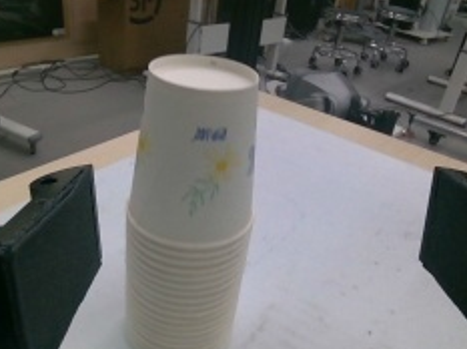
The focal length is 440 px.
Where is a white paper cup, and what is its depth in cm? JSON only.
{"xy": [195, 169], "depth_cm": 20.3}
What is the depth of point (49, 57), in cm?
263.7
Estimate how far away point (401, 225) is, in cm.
43.6
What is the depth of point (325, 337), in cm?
30.6
